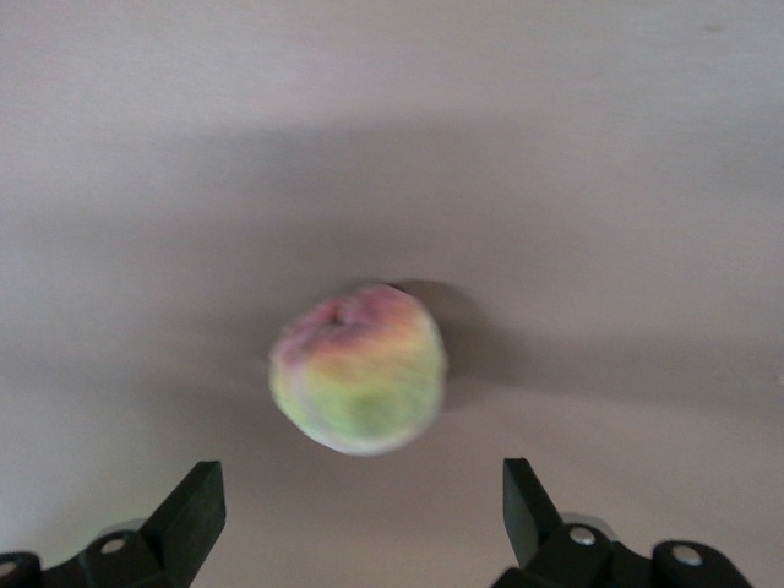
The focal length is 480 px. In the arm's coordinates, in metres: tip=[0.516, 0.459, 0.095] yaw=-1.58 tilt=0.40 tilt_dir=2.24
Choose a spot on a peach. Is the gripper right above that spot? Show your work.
Peach: pixel (358, 368)
Where the gripper would land: (390, 418)
Gap right in the image ~ -0.013 m
Gap up in the image ~ 0.021 m
Image right, in the arm's axes = (cos(yaw), sin(yaw)) = (cos(-1.58), sin(-1.58)) = (-0.009, -1.000)
Image up, in the arm's axes = (-sin(yaw), cos(yaw)) = (1.000, -0.009)
Move = gap right * image right + gap up * image up = -0.013 * (-0.009, -1.000) + 0.021 * (1.000, -0.009) = (0.021, 0.013) m
Goal = tip + move = (0.516, 0.459) + (0.021, 0.013) = (0.537, 0.472) m
Distance to move = sqrt(0.021**2 + 0.013**2) = 0.025 m
Lined up (within 0.02 m)? 0.025 >= 0.02, so no
